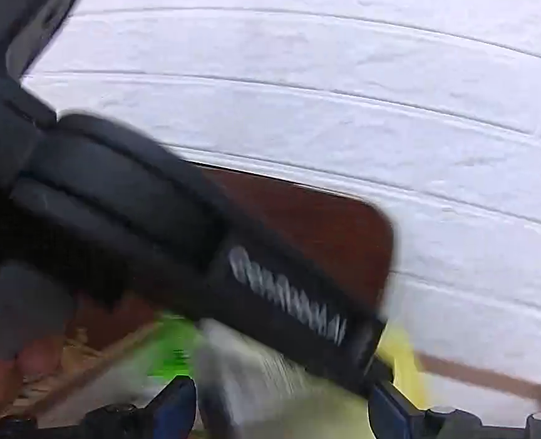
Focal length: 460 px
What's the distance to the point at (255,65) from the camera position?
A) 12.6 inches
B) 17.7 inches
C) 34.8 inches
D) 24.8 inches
B
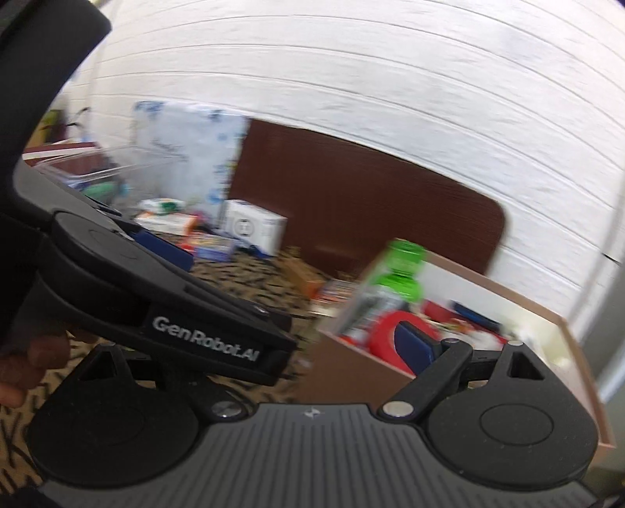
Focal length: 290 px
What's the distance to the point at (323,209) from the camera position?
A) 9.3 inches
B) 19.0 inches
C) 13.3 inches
B
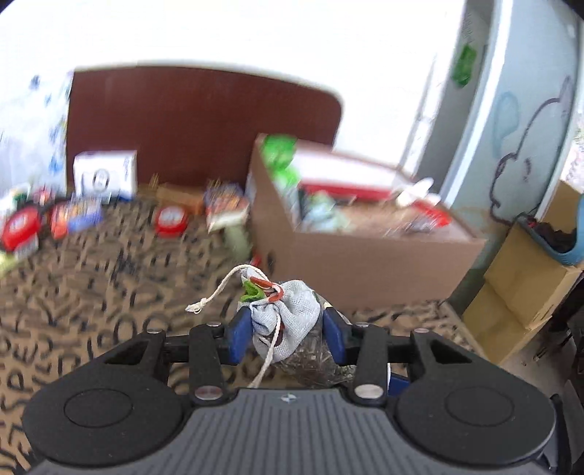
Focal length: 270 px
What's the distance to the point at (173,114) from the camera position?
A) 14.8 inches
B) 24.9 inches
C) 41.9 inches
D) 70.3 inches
A
